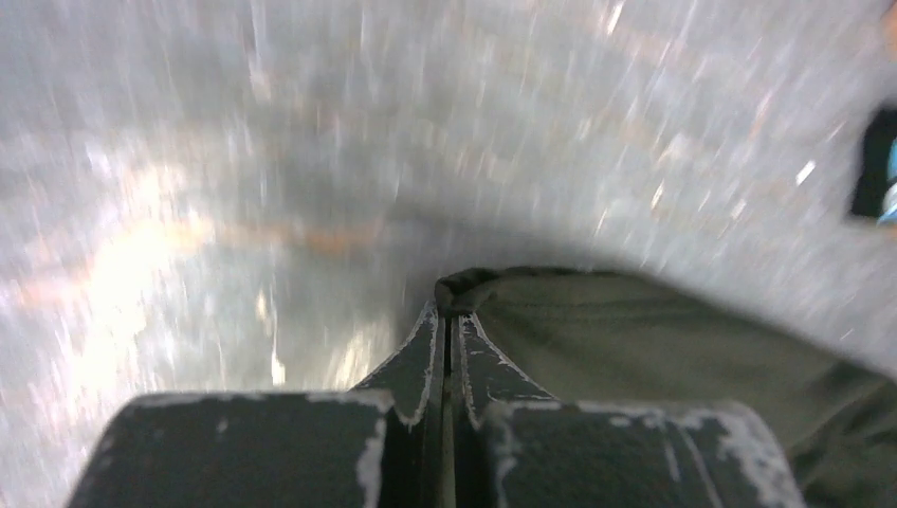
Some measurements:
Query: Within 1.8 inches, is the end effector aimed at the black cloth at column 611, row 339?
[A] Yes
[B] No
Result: B
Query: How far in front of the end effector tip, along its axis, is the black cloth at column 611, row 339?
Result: 0.026 metres.
